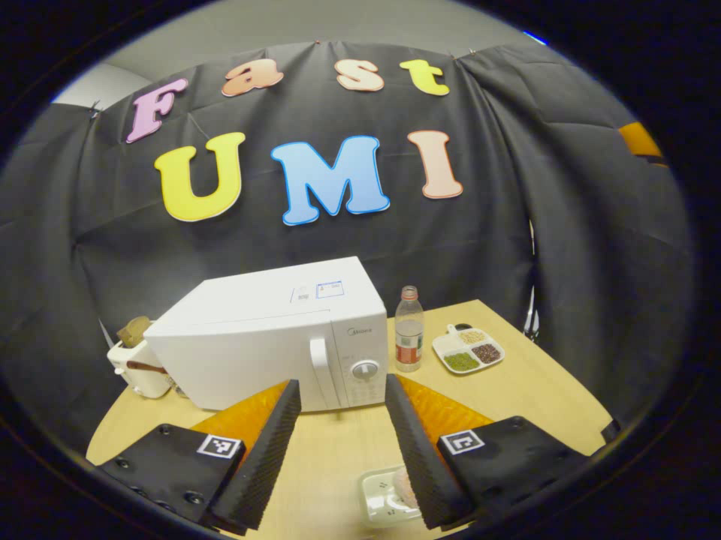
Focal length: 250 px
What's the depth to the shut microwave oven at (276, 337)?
32.0 centimeters

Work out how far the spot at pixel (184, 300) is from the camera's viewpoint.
42.9 centimeters

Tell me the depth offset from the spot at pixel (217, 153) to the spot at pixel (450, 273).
30.2 centimeters

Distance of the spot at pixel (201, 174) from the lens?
62.8 centimeters

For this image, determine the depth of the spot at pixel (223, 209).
68.7 centimeters

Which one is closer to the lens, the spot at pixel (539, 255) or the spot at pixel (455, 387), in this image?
the spot at pixel (455, 387)

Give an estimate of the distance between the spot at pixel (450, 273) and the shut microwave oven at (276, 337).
77.3 centimeters

